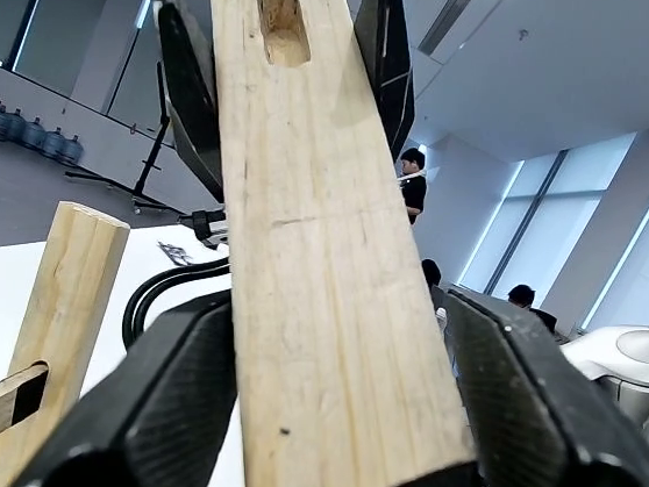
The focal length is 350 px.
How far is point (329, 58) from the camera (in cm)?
10.9
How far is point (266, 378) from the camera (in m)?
0.074
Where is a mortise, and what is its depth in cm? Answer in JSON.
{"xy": [283, 24], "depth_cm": 11.4}
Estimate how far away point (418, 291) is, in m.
0.084
